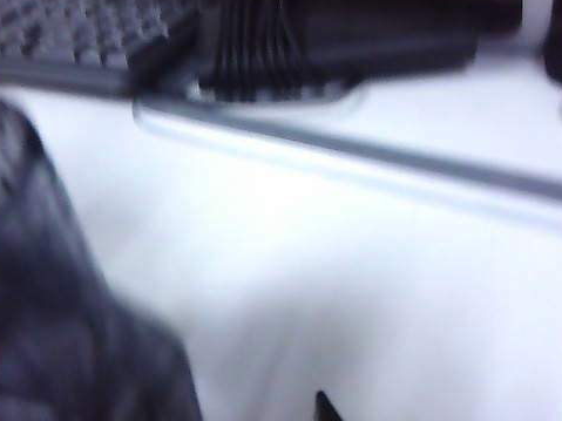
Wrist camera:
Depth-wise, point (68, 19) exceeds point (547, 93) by 89mm.
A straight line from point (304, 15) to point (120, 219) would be 148mm long.
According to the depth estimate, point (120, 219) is 228mm from the camera.
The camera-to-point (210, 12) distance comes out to 306mm.
